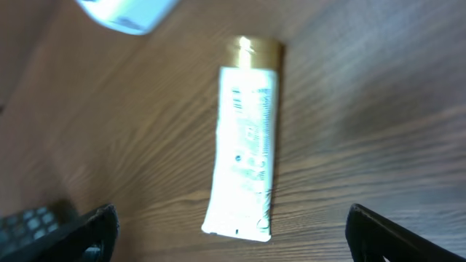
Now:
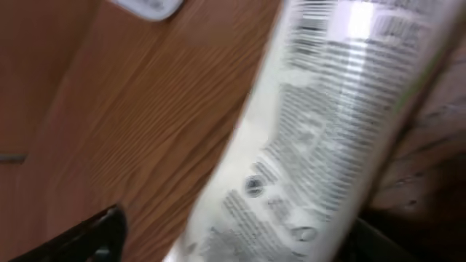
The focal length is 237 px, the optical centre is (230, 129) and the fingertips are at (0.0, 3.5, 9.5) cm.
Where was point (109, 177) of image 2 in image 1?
[114, 131]
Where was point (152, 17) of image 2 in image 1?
[129, 32]
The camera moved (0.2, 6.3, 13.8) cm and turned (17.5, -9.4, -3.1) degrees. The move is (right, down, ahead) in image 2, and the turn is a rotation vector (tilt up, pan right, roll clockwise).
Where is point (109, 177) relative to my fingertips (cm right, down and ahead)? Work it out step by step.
In image 1: (114, 131)
Lens distortion: small
Corrected for the turn = (114, 131) rotated by (-17.5, 9.4, 3.1) degrees = (153, 198)
Parallax in x = 153 - 109 = 44 px
Pixels from centre = 153 - 230 = -77 px
Depth = (focal length * move right - pixels from centre * move ahead) / parallax = (237 * 0.2 - (-77) * 13.8) / 44 = (47.4 - (-1062.6)) / 44 = 1110 / 44 = 25.2 cm
Right of the camera = (x - centre x) * depth / focal length = (109 - 230) * 25.2 / 237 = -12.9 cm
Down from the camera = (y - centre y) * depth / focal length = (177 - 129) * 25.2 / 237 = 5.1 cm
Offset = (right, down, depth) - fingertips = (-12.9, 5.1, 25.2) - (0.0, 3.5, 9.5) = (-12.9, 1.6, 15.7) cm
Between the fingers? no
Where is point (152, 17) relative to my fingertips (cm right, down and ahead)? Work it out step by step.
In image 1: (129, 32)
Lens distortion: small
Corrected for the turn = (129, 32) rotated by (-17.5, 9.4, 3.1) degrees = (181, 108)
Parallax in y = 108 - 17 = 91 px
Pixels from centre = 108 - 129 = -21 px
Depth = (focal length * move down - pixels from centre * move ahead) / parallax = (237 * 6.3 - (-21) * 13.8) / 91 = (1493.1 - (-289.8)) / 91 = 1782.9 / 91 = 19.6 cm
Right of the camera = (x - centre x) * depth / focal length = (152 - 230) * 19.6 / 237 = -6.5 cm
Down from the camera = (y - centre y) * depth / focal length = (17 - 129) * 19.6 / 237 = -9.3 cm
Offset = (right, down, depth) - fingertips = (-6.5, -9.3, 19.6) - (0.0, 3.5, 9.5) = (-6.5, -12.8, 10.1) cm
Between the fingers? no
